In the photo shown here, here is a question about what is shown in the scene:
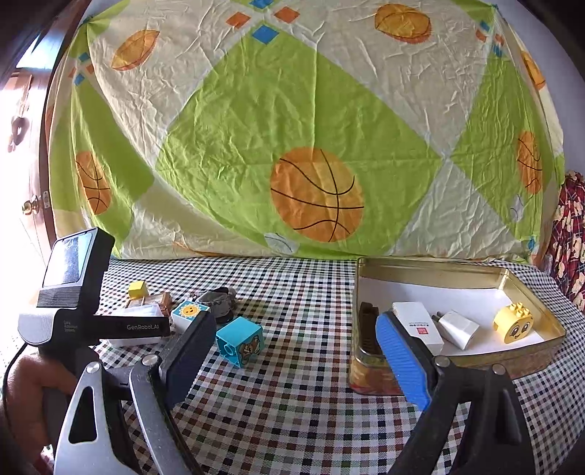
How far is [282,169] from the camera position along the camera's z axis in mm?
342

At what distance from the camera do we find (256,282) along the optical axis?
0.357 meters

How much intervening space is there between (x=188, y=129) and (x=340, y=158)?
0.868 feet

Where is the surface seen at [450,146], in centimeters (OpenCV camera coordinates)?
(28.5, -19.3, 30.4)

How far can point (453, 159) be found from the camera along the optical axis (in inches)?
12.32

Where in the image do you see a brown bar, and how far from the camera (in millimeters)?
(368, 325), 222 millimeters

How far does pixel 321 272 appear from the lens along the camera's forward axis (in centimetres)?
38.2

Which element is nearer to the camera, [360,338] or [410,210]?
[360,338]

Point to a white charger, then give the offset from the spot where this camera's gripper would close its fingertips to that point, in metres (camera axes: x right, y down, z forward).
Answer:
(457, 329), offset (0.179, 0.050, 0.061)

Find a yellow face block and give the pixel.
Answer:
[514,323]

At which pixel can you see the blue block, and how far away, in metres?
[240,340], 0.194 metres

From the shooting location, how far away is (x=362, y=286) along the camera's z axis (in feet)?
1.033

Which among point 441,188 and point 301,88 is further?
point 441,188

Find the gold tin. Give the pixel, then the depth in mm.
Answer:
(457, 270), 289 mm

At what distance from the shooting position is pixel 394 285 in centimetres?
31.7

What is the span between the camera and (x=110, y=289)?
314 millimetres

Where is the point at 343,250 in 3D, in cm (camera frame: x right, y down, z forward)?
(8.9, -0.1, 40.1)

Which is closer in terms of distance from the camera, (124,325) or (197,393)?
(124,325)

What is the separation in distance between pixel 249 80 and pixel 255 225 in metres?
0.258

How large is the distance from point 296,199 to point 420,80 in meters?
0.326

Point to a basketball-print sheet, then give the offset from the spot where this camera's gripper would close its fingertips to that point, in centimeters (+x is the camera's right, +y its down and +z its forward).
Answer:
(311,145), offset (2.5, -20.2, 19.5)

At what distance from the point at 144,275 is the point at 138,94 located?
37.3cm

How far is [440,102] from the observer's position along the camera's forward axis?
0.906ft
